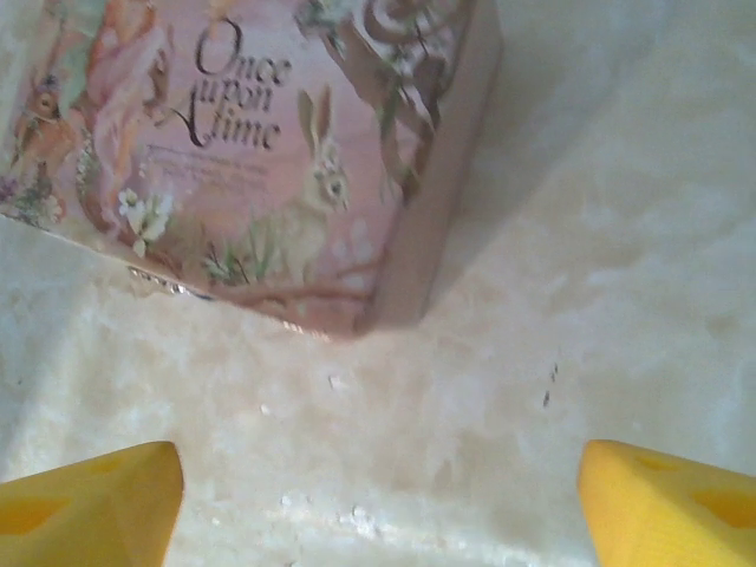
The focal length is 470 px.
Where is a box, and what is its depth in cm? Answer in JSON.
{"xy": [266, 154], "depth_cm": 19.8}
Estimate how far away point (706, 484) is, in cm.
7.2
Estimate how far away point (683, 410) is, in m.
0.21
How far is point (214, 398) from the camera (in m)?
0.30
